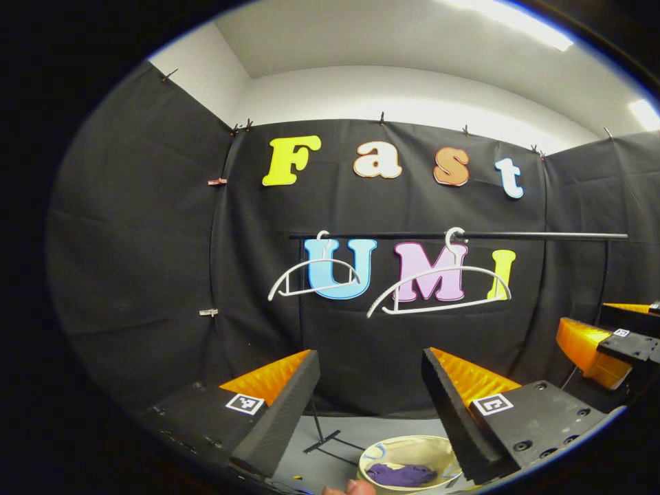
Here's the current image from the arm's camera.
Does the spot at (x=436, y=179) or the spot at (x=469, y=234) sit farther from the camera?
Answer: the spot at (x=436, y=179)
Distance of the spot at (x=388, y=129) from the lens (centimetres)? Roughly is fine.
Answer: approximately 101 cm
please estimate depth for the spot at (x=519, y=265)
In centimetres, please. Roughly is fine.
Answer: approximately 82 cm
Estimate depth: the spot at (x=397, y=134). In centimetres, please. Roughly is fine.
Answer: approximately 100 cm
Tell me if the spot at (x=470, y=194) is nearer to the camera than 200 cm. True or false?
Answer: true
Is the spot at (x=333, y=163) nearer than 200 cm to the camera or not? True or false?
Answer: true
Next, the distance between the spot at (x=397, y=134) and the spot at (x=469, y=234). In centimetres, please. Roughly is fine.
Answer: approximately 91 cm
